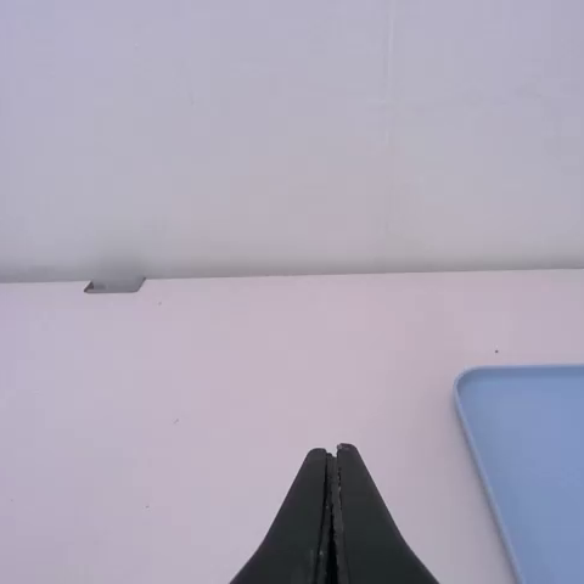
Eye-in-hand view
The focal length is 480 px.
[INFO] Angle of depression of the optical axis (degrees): 30
